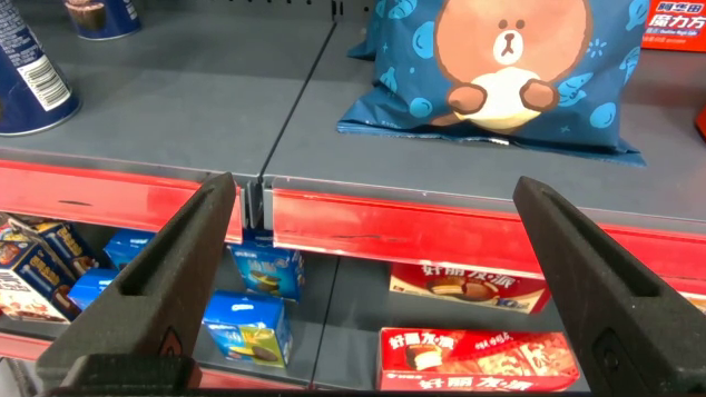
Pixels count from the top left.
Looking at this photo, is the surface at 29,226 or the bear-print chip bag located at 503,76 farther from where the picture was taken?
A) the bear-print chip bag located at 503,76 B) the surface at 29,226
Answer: B)
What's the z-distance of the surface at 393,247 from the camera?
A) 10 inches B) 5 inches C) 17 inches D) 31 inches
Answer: A)
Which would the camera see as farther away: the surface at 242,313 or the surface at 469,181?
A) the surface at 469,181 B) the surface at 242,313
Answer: B)
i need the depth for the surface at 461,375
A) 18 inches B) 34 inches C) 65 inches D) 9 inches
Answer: A)
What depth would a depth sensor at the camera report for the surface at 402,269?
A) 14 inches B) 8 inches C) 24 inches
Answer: C)
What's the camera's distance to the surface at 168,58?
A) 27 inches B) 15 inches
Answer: B)
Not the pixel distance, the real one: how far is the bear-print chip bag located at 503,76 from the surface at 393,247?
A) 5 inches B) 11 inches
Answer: A)
